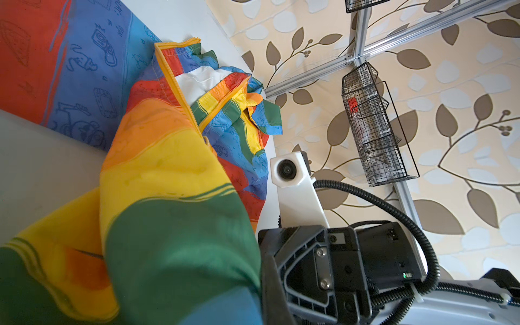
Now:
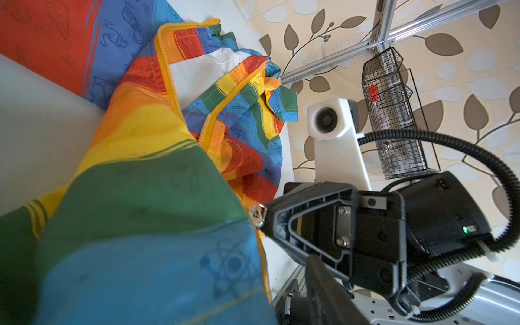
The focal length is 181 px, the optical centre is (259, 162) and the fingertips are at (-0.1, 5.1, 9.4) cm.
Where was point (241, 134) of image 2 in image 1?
[223, 152]
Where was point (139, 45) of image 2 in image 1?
[112, 67]
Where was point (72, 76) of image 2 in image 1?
[31, 104]
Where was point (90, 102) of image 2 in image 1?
[52, 130]
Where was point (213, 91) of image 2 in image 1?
[195, 109]
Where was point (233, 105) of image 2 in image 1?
[215, 122]
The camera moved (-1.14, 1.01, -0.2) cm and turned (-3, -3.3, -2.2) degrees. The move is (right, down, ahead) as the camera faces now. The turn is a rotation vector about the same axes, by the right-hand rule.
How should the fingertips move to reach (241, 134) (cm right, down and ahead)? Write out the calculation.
Same point in image 1: (223, 152)
Lens distortion: small
Corrected for the turn = (223, 152) rotated by (3, 3.3, 2.2) degrees = (234, 141)
Parallax in x = 234 - 241 = -7 px, too small to triangulate
Depth by eye: about 30.9 cm
Right of the camera: about -3.2 cm
Down from the camera: about -4.4 cm
Offset = (right, down, depth) - fingertips = (-3.2, -4.4, 30.9) - (-0.1, 5.1, 9.4) = (-3.1, -9.5, 21.5) cm
If I closed now, would that point be between the fingertips? no
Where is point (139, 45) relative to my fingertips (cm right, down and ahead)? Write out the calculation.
Same point in image 1: (112, 67)
Lens distortion: small
Corrected for the turn = (112, 67) rotated by (3, 3.3, 2.2) degrees = (128, 54)
Parallax in x = 128 - 139 = -11 px
Pixels from centre = 128 - 259 = -131 px
Depth = (focal length * move right - pixels from centre * move ahead) / parallax = (181 * (-1.14) - (-131) * (-0.2)) / (-11) = (-206.34 - 26.2) / (-11) = -232.54 / (-11) = 21.1 cm
Right of the camera: about -14.0 cm
Down from the camera: about -12.8 cm
Offset = (right, down, depth) - fingertips = (-14.0, -12.8, 21.1) - (-0.1, 5.1, 9.4) = (-13.9, -17.9, 11.7) cm
If I closed now, would that point be between the fingertips? no
